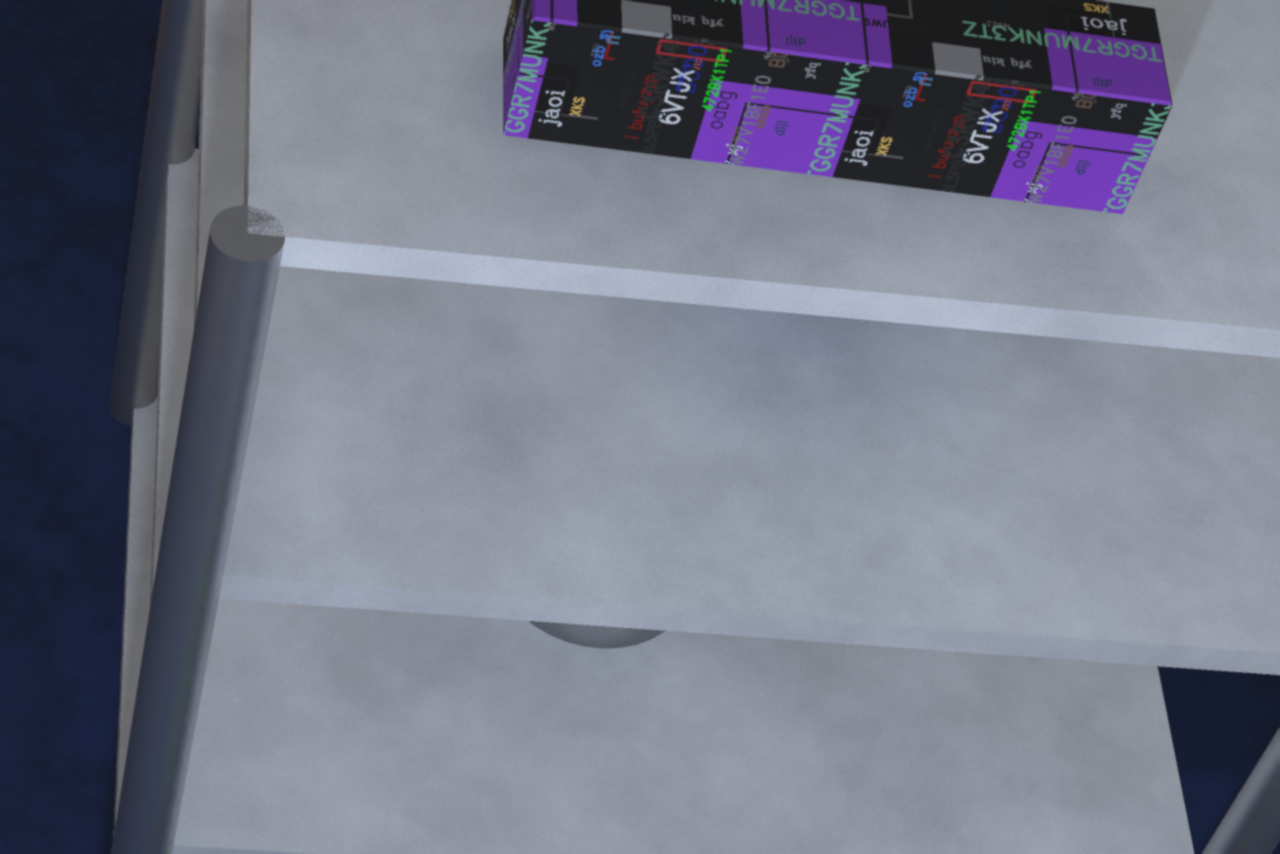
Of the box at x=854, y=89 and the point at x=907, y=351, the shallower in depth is the box at x=854, y=89.
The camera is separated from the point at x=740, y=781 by 115.7 cm.
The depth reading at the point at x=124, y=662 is 131.5 cm.
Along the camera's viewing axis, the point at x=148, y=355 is 137.3 cm out.
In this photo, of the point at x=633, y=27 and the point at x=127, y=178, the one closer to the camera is the point at x=633, y=27.
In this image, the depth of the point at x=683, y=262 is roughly 89.6 cm.
